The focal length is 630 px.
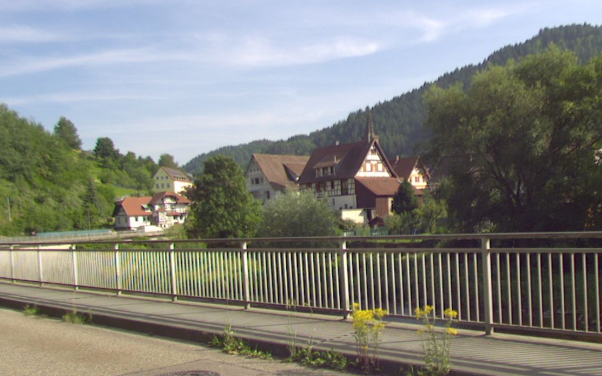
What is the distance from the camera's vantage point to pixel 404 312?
26.8 feet

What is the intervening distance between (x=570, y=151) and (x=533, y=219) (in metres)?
9.35

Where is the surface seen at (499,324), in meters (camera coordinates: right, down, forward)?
(2.34, 1.55, 7.10)

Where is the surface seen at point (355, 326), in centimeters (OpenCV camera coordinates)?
(76, 184, 840)

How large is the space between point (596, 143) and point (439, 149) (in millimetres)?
12419

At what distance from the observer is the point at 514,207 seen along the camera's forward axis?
4932 cm

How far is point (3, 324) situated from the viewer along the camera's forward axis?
475 inches

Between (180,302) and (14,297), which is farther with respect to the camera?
(14,297)

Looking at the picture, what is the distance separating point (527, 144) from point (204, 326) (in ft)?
121

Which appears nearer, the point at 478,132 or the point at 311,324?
the point at 311,324

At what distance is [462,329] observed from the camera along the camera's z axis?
24.6ft

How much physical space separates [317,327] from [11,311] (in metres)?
8.91

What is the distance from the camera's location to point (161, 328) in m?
9.76

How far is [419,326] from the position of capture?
26.1 ft

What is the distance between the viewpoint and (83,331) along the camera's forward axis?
10638mm

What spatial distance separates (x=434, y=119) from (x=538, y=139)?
10687 millimetres

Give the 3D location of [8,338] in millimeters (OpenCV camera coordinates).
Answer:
(-4580, 2326, 10241)

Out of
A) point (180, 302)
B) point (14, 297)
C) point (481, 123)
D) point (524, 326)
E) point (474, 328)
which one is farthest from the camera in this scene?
point (481, 123)

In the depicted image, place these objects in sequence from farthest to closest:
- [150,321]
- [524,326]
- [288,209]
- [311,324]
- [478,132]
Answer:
[288,209] → [478,132] → [150,321] → [311,324] → [524,326]

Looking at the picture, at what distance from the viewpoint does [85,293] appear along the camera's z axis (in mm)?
15297

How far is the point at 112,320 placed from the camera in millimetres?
11029

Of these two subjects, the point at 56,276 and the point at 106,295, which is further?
the point at 56,276

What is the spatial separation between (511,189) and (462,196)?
397cm
